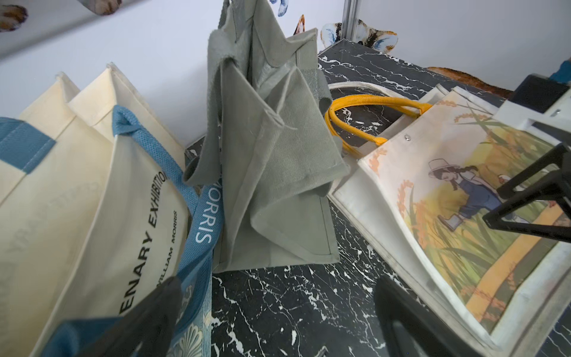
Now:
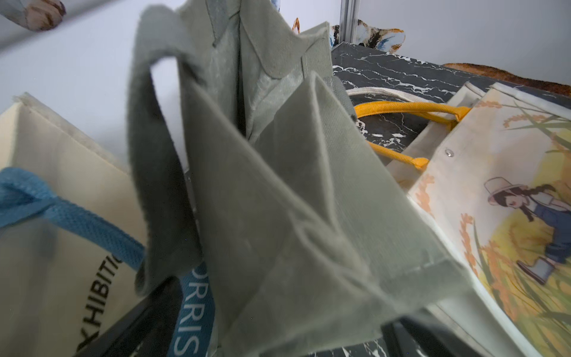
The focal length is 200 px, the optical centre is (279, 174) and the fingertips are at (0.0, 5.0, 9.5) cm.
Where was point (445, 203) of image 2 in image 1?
[391, 169]
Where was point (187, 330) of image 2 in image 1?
[204, 230]
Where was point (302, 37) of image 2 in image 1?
[292, 42]
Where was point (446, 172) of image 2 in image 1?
[400, 150]
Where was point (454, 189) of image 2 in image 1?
[403, 163]
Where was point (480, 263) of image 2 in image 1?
[408, 211]
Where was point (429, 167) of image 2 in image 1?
[385, 144]
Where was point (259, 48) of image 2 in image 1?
[265, 45]
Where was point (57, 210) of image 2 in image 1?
[140, 133]
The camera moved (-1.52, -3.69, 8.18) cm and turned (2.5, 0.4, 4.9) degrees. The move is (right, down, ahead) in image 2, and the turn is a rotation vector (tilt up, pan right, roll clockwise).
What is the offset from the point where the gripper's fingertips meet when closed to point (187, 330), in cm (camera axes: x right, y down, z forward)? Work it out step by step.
In image 1: (204, 230)
Lens distortion: small
Corrected for the turn = (204, 230) rotated by (-2.5, -0.4, -4.9) degrees = (207, 246)
Parallax in y = 246 - 330 = -84 px
Pixels from centre = 246 - 174 = 72 px
Depth = (focal length * move down - pixels from centre * move ahead) / parallax = (200 * (-3.69) - 72 * 8.18) / (-84) = (-738 - 588.96) / (-84) = -1326.96 / (-84) = 15.8 cm
Right of the camera ≈ -7.3 cm
Down from the camera ≈ 11.6 cm
Offset = (right, down, depth) - fingertips = (-7.3, 11.6, 15.8) - (0.0, 5.0, 9.5) = (-7.3, 6.6, 6.3) cm
If I closed now, would that point be between the fingertips? no
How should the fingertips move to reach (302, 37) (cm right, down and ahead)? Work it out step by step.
In image 1: (292, 42)
Lens distortion: small
Corrected for the turn = (292, 42) rotated by (-2.5, -0.4, -4.9) degrees = (280, 54)
Parallax in x = 280 - 302 = -22 px
Pixels from centre = 280 - 279 = 1 px
Depth = (focal length * move right - pixels from centre * move ahead) / parallax = (200 * (-1.52) - 1 * 8.18) / (-22) = (-304 - 8.18) / (-22) = -312.18 / (-22) = 14.2 cm
Right of the camera ≈ 1.7 cm
Down from the camera ≈ -9.1 cm
Offset = (right, down, depth) - fingertips = (1.7, -9.1, 14.2) - (0.0, 5.0, 9.5) = (1.7, -14.1, 4.7) cm
If I closed now, would that point be between the fingertips? no
